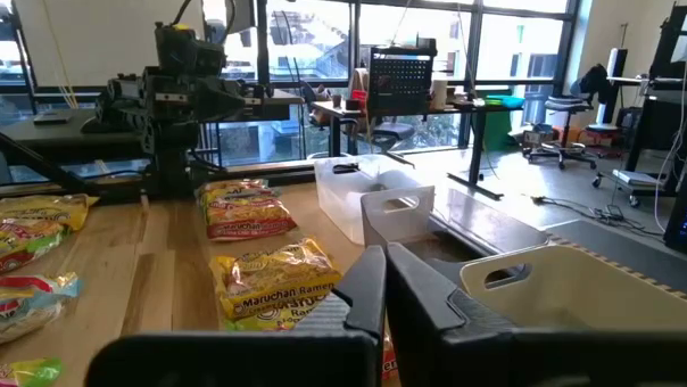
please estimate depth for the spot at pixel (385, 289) 3 in
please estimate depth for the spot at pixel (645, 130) 133 in
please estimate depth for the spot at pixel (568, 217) 112 in
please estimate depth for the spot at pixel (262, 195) 25 in
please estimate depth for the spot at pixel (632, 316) 12 in
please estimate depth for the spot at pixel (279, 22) 130 in
